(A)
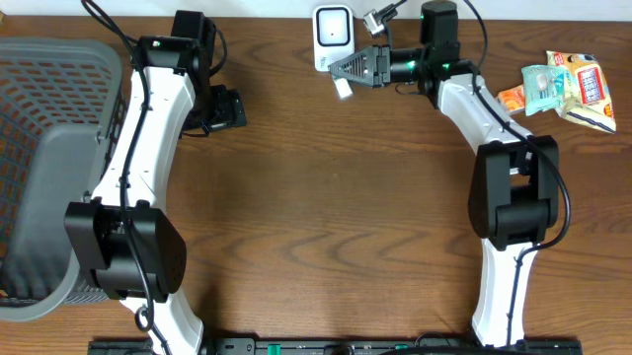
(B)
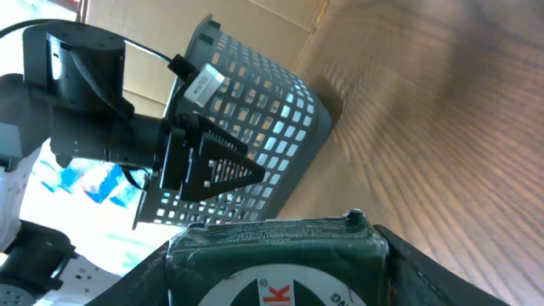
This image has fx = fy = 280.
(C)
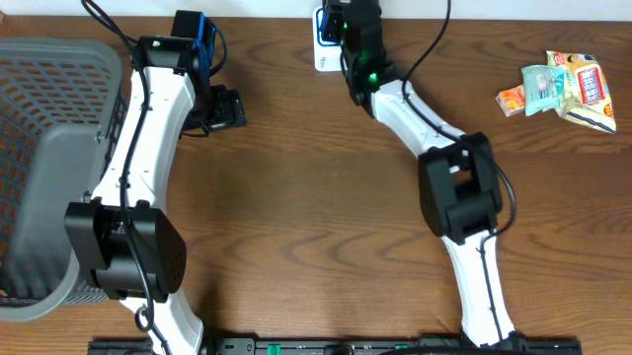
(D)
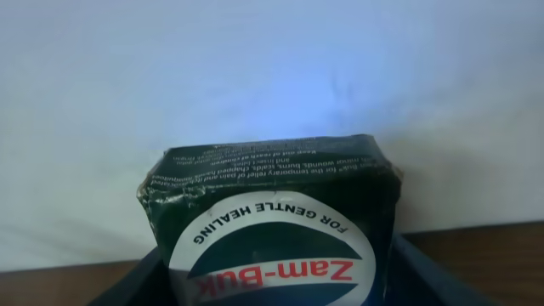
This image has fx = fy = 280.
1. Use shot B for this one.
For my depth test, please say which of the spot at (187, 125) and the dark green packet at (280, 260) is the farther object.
The spot at (187, 125) is deeper.
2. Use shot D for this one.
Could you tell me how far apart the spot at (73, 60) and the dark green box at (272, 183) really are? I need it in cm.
roughly 17.8 centimeters
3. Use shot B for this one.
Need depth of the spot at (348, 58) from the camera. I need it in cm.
55.3 centimeters or so.
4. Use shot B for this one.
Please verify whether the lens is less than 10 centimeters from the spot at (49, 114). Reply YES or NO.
NO
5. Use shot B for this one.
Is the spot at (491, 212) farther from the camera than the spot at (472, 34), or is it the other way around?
The spot at (472, 34) is more distant.
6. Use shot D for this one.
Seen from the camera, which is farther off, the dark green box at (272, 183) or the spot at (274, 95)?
Probably the spot at (274, 95).
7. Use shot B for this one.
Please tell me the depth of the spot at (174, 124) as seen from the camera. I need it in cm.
I'd say 28.7 centimeters.
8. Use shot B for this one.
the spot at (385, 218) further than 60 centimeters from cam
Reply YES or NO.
NO
